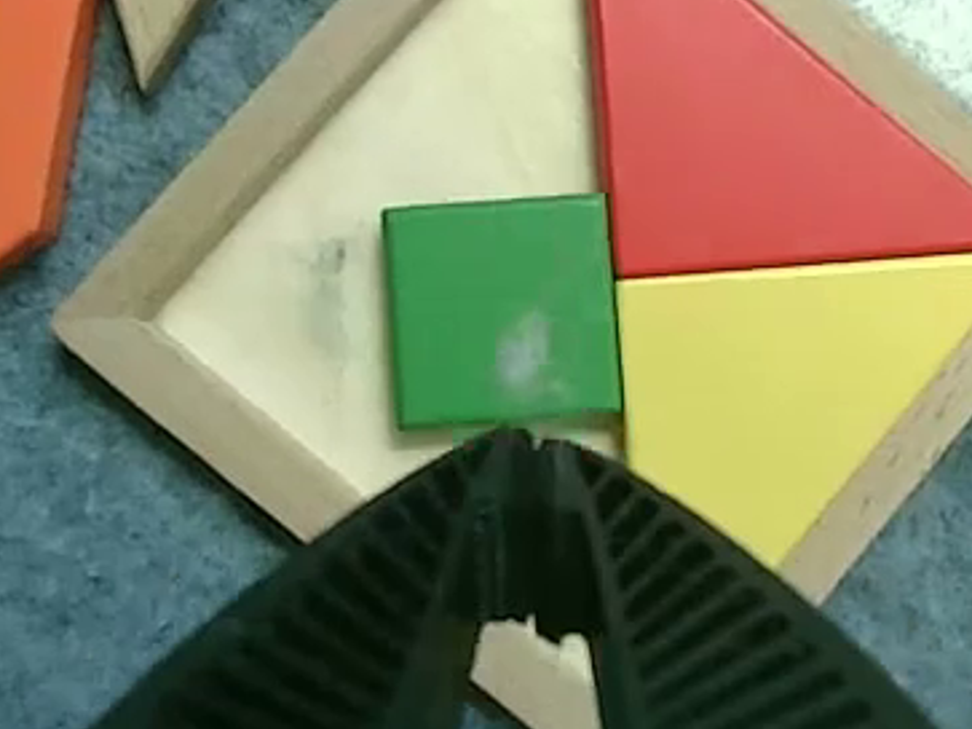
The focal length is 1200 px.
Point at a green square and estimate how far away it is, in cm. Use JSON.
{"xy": [502, 282], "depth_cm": 18.6}
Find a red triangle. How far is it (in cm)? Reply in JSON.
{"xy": [745, 154], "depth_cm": 19.1}
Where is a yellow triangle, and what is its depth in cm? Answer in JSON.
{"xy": [761, 376], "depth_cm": 18.9}
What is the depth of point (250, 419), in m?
0.184
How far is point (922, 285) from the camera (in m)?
0.192
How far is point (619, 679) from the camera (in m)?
0.092
